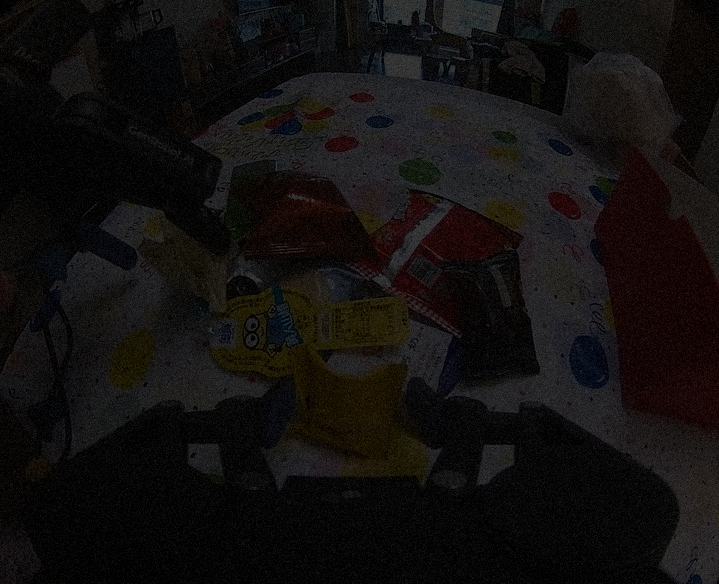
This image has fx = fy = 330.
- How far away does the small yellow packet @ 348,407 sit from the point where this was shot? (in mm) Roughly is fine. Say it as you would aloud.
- One hundred forty-eight millimetres
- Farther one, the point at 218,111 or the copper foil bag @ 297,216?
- The point at 218,111
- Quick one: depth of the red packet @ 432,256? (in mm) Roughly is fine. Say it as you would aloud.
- Two hundred fourteen millimetres
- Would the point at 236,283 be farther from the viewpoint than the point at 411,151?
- No
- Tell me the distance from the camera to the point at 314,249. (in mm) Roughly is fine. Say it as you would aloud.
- Two hundred two millimetres
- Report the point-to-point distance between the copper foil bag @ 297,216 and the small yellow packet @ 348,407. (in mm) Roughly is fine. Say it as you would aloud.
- One hundred twelve millimetres
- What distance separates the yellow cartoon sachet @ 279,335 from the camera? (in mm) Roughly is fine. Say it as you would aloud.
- One hundred eighty-nine millimetres
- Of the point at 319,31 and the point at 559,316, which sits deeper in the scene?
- The point at 319,31
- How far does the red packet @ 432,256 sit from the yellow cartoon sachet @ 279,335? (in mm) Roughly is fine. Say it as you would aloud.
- One hundred nine millimetres
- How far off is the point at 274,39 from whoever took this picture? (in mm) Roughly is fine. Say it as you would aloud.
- Two thousand six hundred forty millimetres
